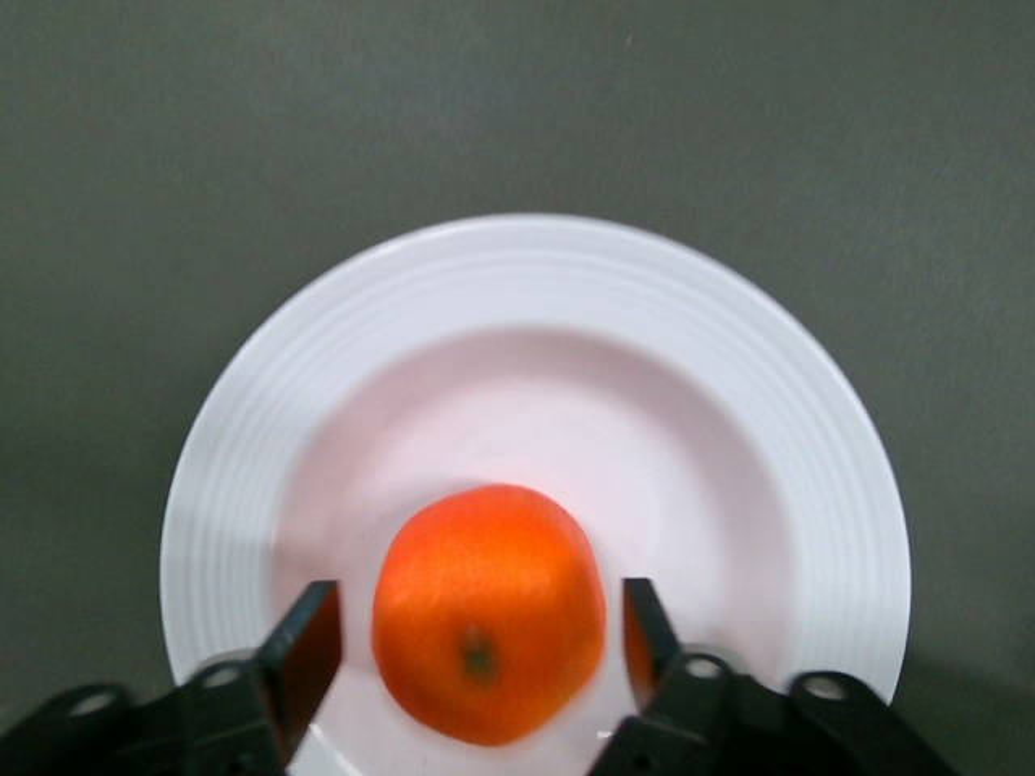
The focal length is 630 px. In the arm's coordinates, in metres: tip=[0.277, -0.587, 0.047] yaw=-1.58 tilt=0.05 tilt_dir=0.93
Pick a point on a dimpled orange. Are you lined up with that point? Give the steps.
Dimpled orange: at (489, 611)
Going straight down, the gripper lands at: (482, 631)
Offset right in the picture ≈ 0.003 m
Offset up in the picture ≈ 0.012 m
Picture right, in the arm's axes = (cos(yaw), sin(yaw)) = (cos(-1.58), sin(-1.58)) = (-0.009, -1.000)
Picture up, in the arm's axes = (-sin(yaw), cos(yaw)) = (1.000, -0.009)
Move = offset right · picture right + offset up · picture up = 0.003 · (-0.009, -1.000) + 0.012 · (1.000, -0.009) = (0.012, -0.003) m
New position = tip + move = (0.277, -0.587) + (0.012, -0.003) = (0.289, -0.590) m
Length of the move = √(0.012² + (-0.003)²) = 0.012 m
Lined up (within 0.02 m)? 0.012 < 0.02, so yes
